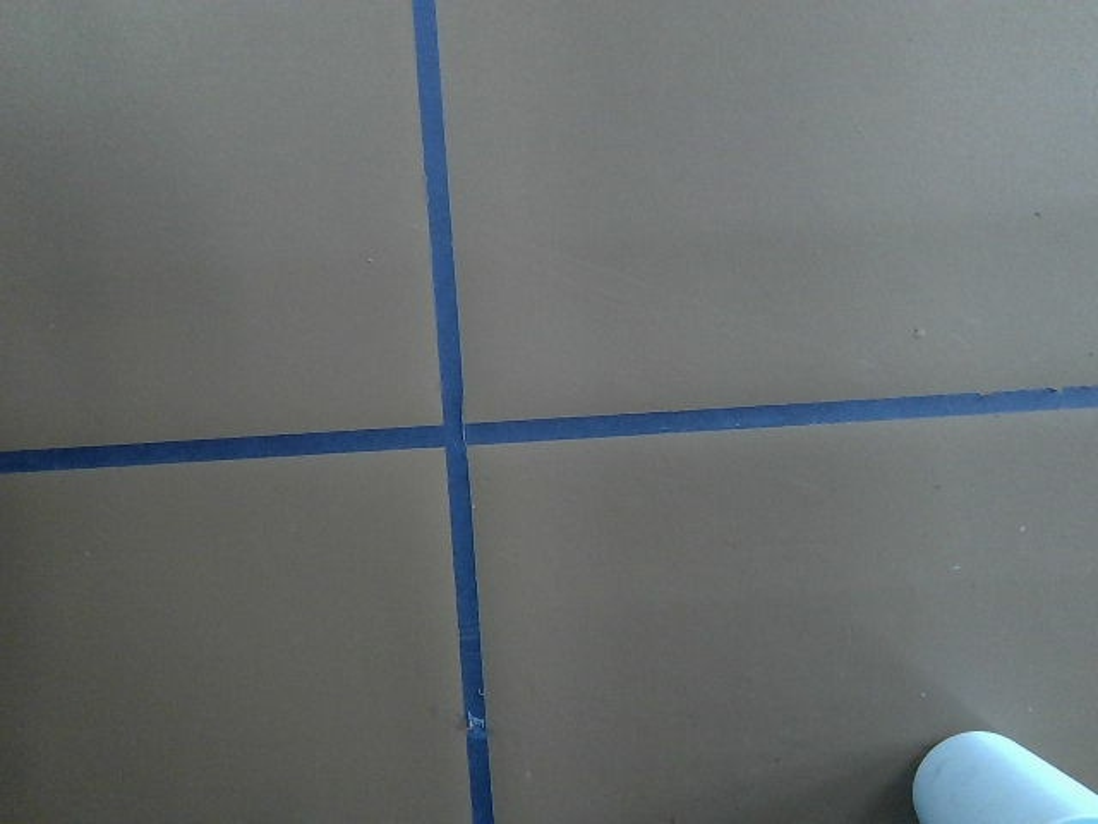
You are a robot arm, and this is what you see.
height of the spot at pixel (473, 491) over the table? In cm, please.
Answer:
Relative to the table, the height of the spot at pixel (473, 491) is 0.0 cm.
